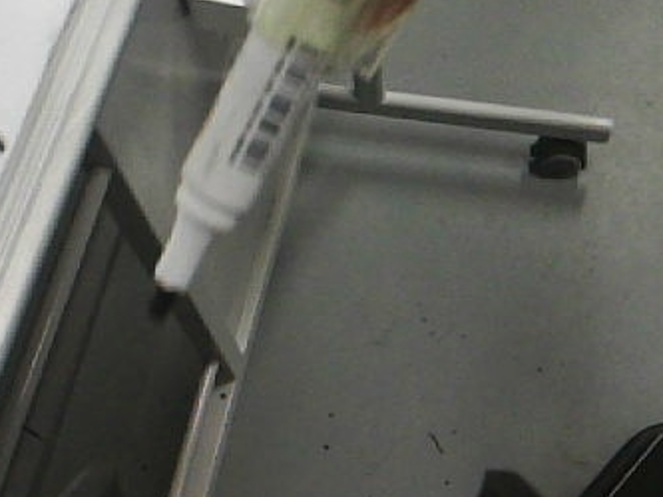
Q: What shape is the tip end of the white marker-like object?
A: Narrow and tapered
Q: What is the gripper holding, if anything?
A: Can't tell; no gripper is clearly visible
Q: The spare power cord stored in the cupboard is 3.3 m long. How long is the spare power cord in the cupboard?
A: 3.3 m
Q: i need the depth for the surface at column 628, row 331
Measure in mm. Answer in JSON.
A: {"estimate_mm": 1108}
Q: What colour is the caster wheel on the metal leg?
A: Black
